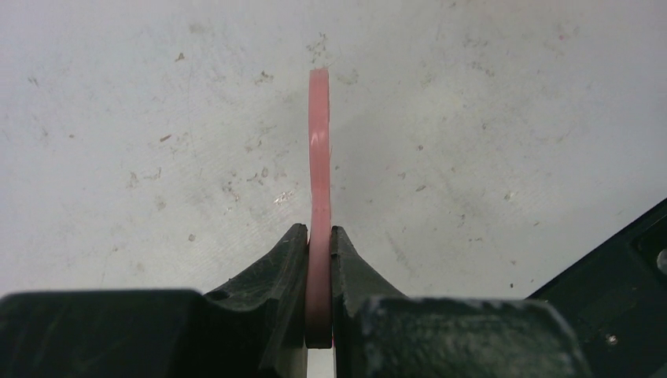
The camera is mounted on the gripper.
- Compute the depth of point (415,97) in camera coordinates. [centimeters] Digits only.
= 38.0
